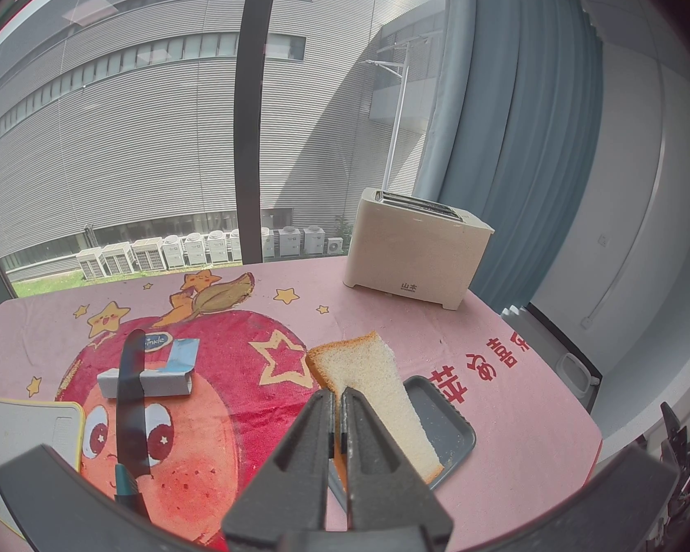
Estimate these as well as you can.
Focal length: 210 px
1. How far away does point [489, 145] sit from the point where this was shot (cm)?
About 54.2 cm from the camera.
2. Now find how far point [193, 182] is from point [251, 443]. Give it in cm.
About 65.9 cm.
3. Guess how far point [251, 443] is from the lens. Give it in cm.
It's 15.8 cm away.
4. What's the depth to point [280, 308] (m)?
Approximately 0.318 m.
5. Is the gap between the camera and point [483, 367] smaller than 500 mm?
Yes
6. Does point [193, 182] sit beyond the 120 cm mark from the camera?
No
